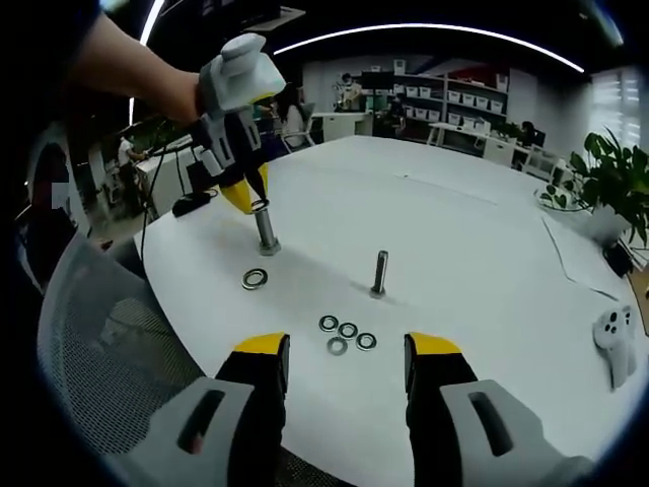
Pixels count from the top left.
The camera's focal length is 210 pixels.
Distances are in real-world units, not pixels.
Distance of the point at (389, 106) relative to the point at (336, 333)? 5232 millimeters
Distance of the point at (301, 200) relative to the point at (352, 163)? 287 millimeters
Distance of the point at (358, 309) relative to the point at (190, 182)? 2261 millimeters
